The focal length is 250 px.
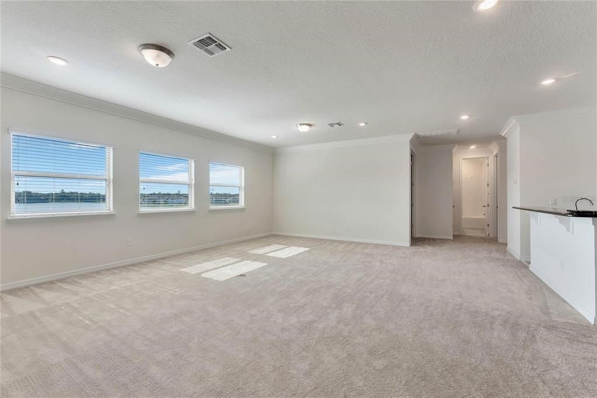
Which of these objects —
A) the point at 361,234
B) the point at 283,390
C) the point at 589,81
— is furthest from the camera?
the point at 361,234

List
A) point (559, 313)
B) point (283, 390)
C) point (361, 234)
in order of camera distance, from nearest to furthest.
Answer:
point (283, 390) → point (559, 313) → point (361, 234)

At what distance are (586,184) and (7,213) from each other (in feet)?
28.3

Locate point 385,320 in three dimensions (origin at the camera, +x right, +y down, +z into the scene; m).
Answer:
(0.84, 1.17, 2.44)

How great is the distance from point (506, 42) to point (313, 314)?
3.19 m

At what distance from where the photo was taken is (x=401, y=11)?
1.99 meters

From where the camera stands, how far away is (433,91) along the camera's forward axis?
352 cm

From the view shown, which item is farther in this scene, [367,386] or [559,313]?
[559,313]

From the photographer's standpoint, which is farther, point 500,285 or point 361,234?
point 361,234

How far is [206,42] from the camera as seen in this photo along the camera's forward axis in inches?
95.6

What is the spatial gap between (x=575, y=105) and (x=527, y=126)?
0.61 meters

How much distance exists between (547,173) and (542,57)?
111 inches

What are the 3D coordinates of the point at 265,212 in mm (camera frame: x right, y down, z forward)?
(-1006, 419, 7699)

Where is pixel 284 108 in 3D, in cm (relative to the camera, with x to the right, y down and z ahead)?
(-23, -153, 425)

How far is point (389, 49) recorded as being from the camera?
8.21 feet

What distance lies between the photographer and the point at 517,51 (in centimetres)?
250

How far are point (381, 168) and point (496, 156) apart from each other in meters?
3.46

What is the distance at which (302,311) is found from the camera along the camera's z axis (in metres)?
2.62

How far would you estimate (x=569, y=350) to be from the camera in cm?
194

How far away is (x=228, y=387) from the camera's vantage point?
5.15 ft

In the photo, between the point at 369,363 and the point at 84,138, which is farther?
the point at 84,138

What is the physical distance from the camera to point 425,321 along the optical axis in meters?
2.40

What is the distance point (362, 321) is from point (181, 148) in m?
4.74
